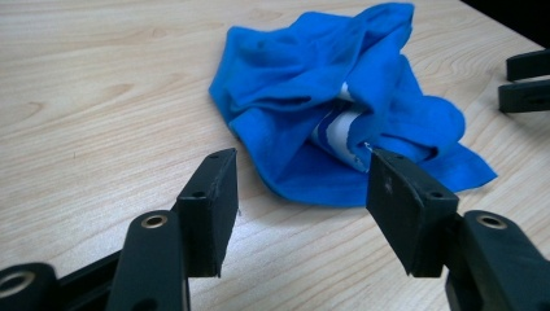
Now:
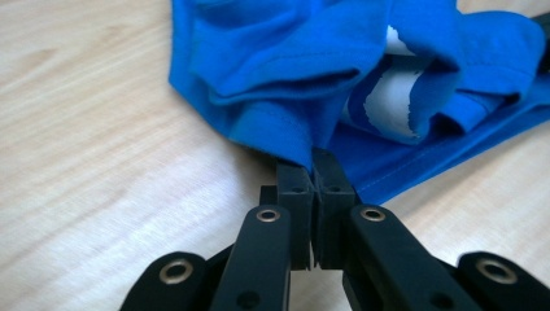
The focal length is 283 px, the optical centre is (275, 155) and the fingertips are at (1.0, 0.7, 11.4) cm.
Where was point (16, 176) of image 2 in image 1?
[97, 173]
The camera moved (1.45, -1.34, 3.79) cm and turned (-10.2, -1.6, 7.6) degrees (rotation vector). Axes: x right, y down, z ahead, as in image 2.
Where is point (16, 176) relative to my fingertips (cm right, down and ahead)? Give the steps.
Same point in image 1: (97, 173)
Lens distortion: small
With the camera's turn undone = (97, 173) rotated by (10.2, 1.6, -7.6) degrees = (109, 145)
Parallax in x = 109 - 16 = 93 px
Pixels from centre = 109 - 275 = -166 px
Depth = (focal length · move right - pixels from centre · move ahead) / parallax = (283 · 1.45 - (-166) · 3.79) / 93 = (410.35 - (-629.14)) / 93 = 1039.49 / 93 = 11.2 cm
Right of the camera ≈ -10.4 cm
Down from the camera ≈ 0.8 cm
From the fingertips = (right, down, depth) - fingertips = (-10.4, 0.8, 11.2) - (1.0, 0.7, 11.4) = (-11.4, 0.1, -0.2) cm
Between the fingers? no
